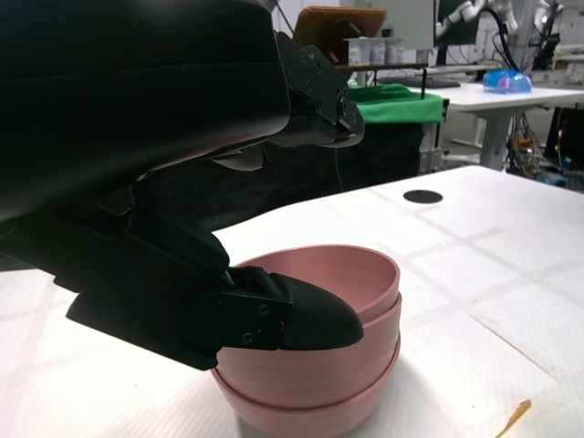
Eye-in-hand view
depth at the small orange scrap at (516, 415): 23.0 cm
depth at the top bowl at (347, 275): 26.2 cm
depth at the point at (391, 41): 94.9 cm
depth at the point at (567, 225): 47.0 cm
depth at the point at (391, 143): 95.4 cm
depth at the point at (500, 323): 30.9 cm
